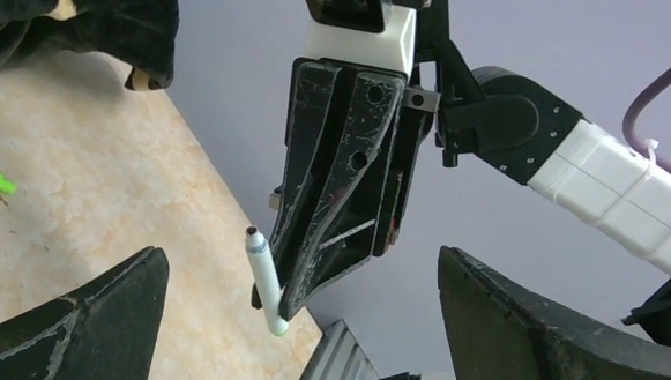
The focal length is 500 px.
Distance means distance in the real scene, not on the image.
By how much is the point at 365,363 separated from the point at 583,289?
0.332 m

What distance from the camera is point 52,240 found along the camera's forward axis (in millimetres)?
390

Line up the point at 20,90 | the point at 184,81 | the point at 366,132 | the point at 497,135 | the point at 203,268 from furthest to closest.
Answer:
the point at 184,81 → the point at 203,268 → the point at 20,90 → the point at 497,135 → the point at 366,132

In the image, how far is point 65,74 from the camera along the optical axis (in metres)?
0.522

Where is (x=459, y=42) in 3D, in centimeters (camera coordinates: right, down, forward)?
(16.4, -19.8, 68.1)

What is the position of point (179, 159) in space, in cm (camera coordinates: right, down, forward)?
(-20.2, -3.9, 63.3)

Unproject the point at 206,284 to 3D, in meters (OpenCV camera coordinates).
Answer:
(-0.142, 0.104, 0.538)

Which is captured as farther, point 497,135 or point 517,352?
point 497,135

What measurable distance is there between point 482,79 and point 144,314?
275 millimetres

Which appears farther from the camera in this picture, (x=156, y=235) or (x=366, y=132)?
(x=156, y=235)

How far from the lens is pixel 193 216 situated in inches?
23.20

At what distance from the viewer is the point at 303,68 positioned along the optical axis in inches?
9.98

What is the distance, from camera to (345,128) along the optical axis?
0.246 m

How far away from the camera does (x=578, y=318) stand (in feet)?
0.314

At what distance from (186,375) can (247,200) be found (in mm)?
369

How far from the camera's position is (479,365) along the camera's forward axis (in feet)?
0.374

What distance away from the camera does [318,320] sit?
801 mm

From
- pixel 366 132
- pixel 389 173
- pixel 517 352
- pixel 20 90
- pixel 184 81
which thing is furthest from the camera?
pixel 184 81

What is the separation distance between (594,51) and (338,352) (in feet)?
1.718

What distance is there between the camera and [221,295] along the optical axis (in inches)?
21.73

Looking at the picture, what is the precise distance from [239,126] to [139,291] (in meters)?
0.674

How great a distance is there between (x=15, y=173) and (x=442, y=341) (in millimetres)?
612
